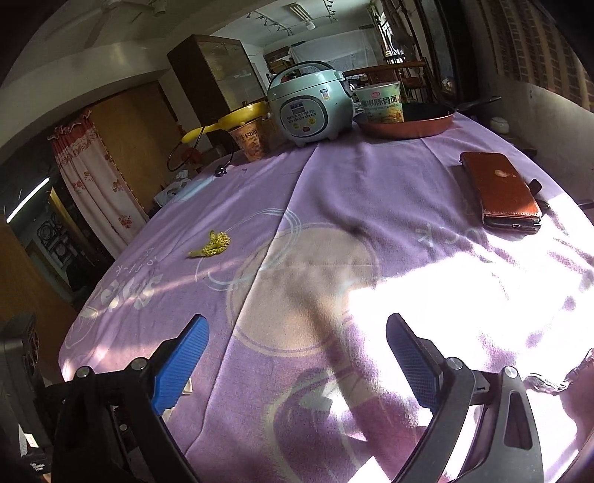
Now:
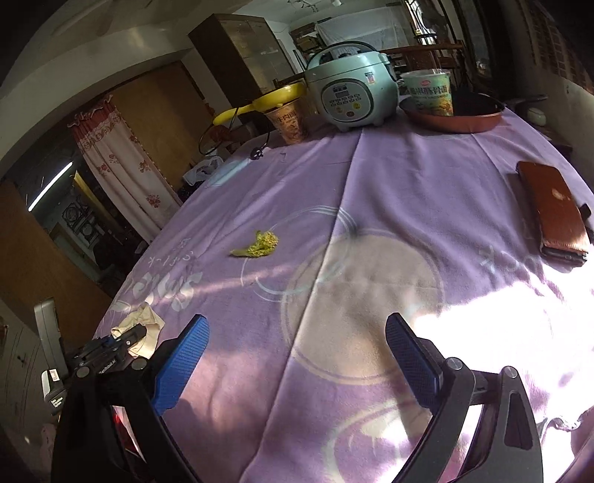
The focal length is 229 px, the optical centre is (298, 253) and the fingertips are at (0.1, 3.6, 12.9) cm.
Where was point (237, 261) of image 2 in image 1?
[193, 261]
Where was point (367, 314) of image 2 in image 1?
[303, 292]
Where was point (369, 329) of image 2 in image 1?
[305, 305]
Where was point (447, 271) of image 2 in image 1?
[383, 249]
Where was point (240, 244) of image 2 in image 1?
[197, 246]
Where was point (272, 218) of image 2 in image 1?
[227, 223]
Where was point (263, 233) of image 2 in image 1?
[216, 234]
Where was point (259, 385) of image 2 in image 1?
[203, 364]
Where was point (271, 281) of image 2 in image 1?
[220, 274]
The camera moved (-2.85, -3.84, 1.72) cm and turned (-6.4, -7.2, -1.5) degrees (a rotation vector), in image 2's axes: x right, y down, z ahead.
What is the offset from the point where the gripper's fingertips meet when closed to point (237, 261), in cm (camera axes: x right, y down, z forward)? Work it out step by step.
Match in image 1: (193, 261)
Lens distortion: small
Without the rotation = (193, 261) rotated by (6.4, 7.2, 1.5) degrees = (226, 233)
Disparity in y = 233 - 261 = -28 px
Pixels from centre = 233 - 253 = -20 px
Depth = (focal length * move down - pixels from centre * move ahead) / disparity = (229 * (-3.84) - (-20) * 1.72) / (-28) = (-879.36 - (-34.4)) / (-28) = -844.96 / (-28) = 30.2 cm
Right of the camera ≈ -8.2 cm
Down from the camera ≈ 1.0 cm
Offset = (right, down, depth) - fingertips = (-8.2, 1.0, 30.2) - (0.1, 3.6, 12.9) = (-8.3, -2.6, 17.3) cm
Between the fingers? no
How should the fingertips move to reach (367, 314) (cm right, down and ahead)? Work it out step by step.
Match in image 1: (303, 292)
Lens distortion: too large to triangulate
Depth by eye ≈ 18.0 cm
Right of the camera ≈ 5.8 cm
Down from the camera ≈ 5.1 cm
Offset = (right, down, depth) - fingertips = (5.8, 5.1, 18.0) - (0.1, 3.6, 12.9) = (5.7, 1.5, 5.1) cm
Between the fingers? no
